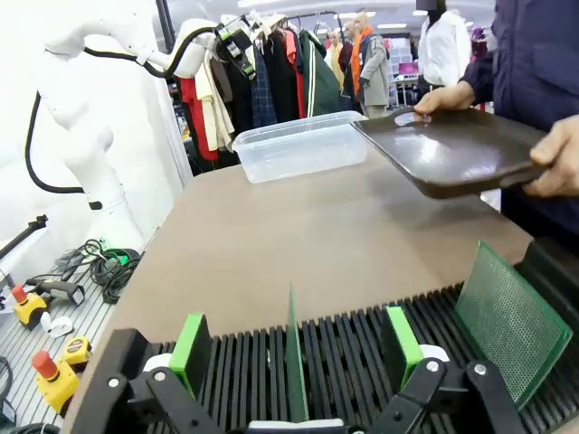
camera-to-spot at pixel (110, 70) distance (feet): 5
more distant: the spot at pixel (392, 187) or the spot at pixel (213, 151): spot at pixel (213, 151)
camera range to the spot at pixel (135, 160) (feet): 6
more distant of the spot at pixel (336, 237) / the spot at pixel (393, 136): spot at pixel (393, 136)
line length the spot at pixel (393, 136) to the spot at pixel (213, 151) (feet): 5
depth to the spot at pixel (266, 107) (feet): 6
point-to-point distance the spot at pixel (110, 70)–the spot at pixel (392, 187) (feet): 6
